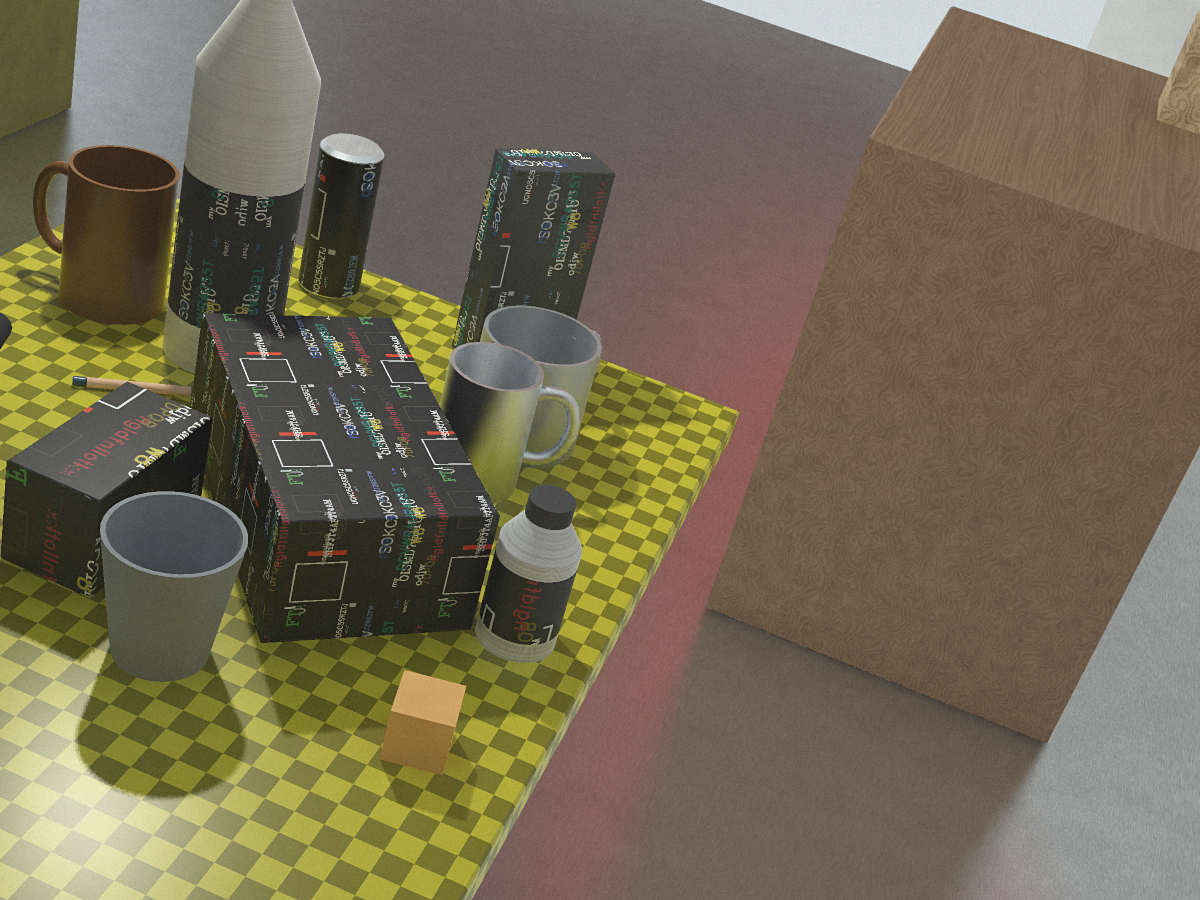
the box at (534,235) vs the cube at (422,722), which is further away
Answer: The box
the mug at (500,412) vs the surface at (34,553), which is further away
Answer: The mug at (500,412)
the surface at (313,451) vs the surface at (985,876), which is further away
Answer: The surface at (985,876)
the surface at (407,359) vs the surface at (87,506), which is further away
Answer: The surface at (407,359)
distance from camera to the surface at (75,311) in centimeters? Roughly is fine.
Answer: 126 centimetres
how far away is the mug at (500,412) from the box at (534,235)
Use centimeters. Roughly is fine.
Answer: 21 centimetres
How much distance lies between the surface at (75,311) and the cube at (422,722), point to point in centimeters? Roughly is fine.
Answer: 53 centimetres
